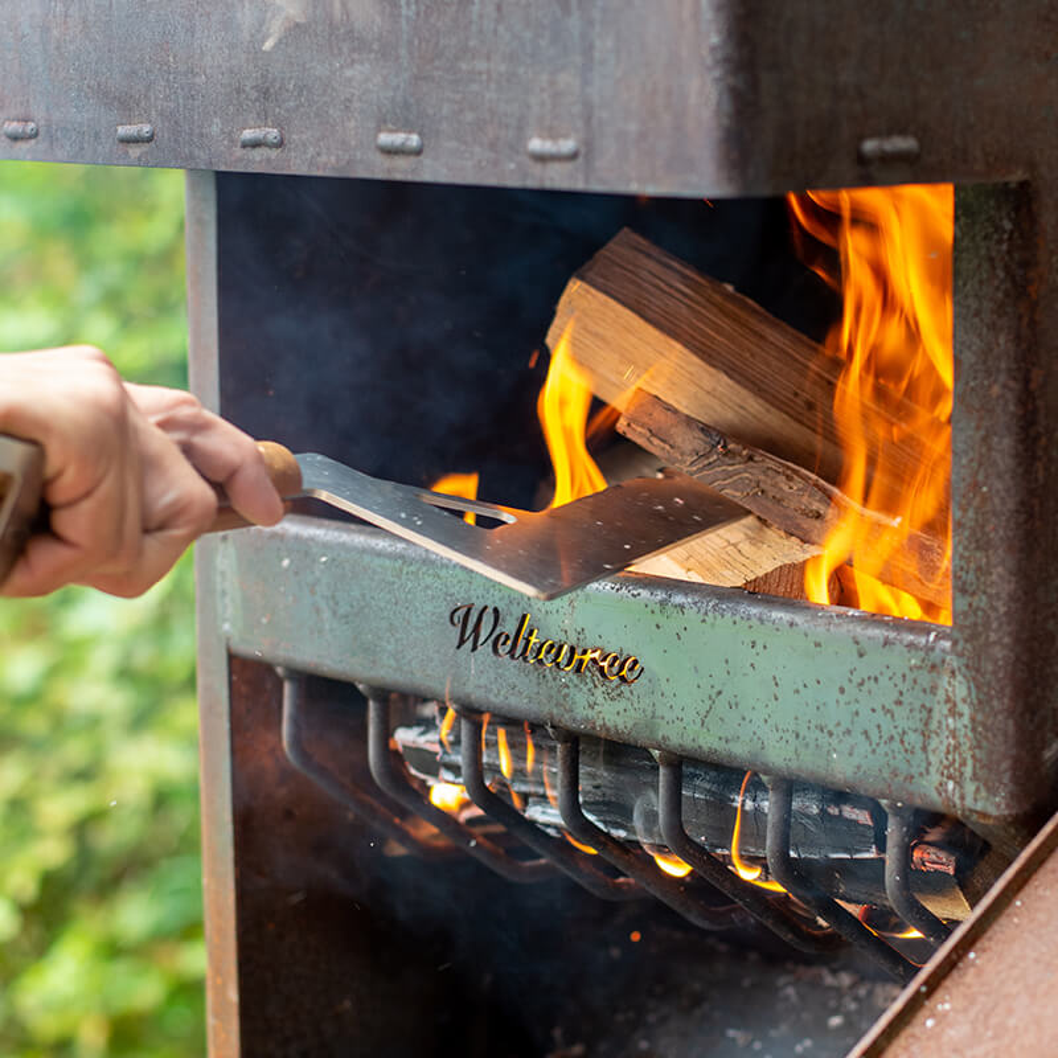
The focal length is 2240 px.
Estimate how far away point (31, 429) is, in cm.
76.6
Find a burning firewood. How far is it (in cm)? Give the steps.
Pixel: (734, 401)
Endpoints: (579, 274), (948, 575)
Apparent size = sqrt((948 - 579)**2 + (575 - 274)**2) = 476 px
Physical size ~ 22.0 cm
Distance = focal length * physical size / apparent size = 2240 * 22.0 / 476 = 103.5 cm
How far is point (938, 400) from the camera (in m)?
1.059
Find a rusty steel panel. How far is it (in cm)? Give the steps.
Pixel: (650, 697)
Endpoints: (221, 581), (967, 729)
Apparent size = sqrt((967 - 221)**2 + (729 - 581)**2) = 761 px
Physical size ~ 33.6 cm
Distance = focal length * physical size / apparent size = 2240 * 33.6 / 761 = 98.9 cm
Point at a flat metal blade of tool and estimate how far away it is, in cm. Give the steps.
Pixel: (528, 533)
Endpoints: (302, 493), (742, 513)
Apparent size = sqrt((742 - 302)**2 + (513 - 493)**2) = 440 px
Physical size ~ 18.7 cm
Distance = focal length * physical size / apparent size = 2240 * 18.7 / 440 = 95.2 cm
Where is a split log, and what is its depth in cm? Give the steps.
Pixel: (706, 808)
Endpoints: (393, 737), (960, 872)
Apparent size = sqrt((960 - 393)**2 + (872 - 737)**2) = 583 px
Physical size ~ 27.6 cm
Distance = focal length * physical size / apparent size = 2240 * 27.6 / 583 = 106.0 cm
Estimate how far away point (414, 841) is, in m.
1.261
